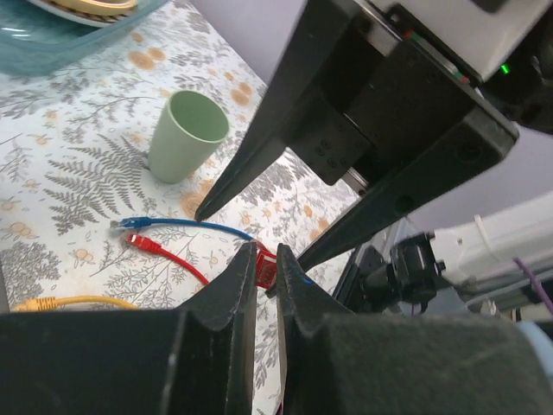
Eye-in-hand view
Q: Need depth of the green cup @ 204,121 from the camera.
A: 16.7 inches
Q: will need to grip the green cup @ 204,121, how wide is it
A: 2.6 inches
